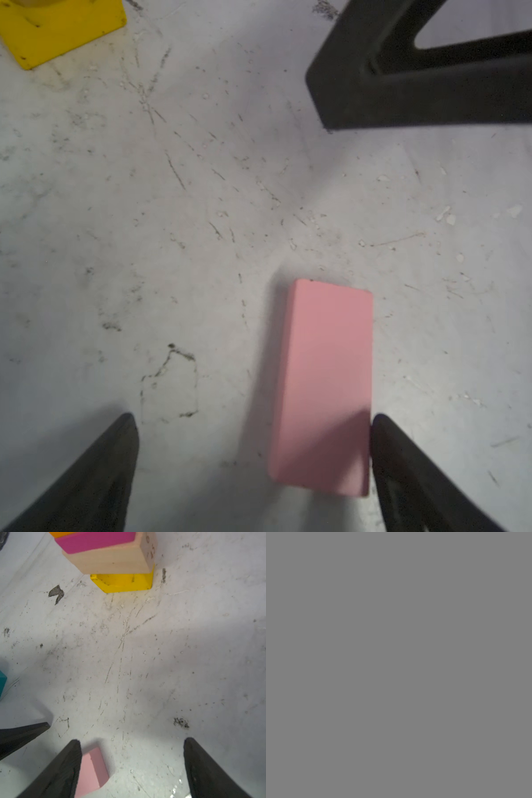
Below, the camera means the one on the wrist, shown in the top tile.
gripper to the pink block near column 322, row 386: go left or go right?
Right!
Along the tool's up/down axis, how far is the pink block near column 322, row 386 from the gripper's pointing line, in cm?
Target offset 1.0 cm up.
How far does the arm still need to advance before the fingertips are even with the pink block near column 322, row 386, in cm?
About 0.9 cm along the axis.
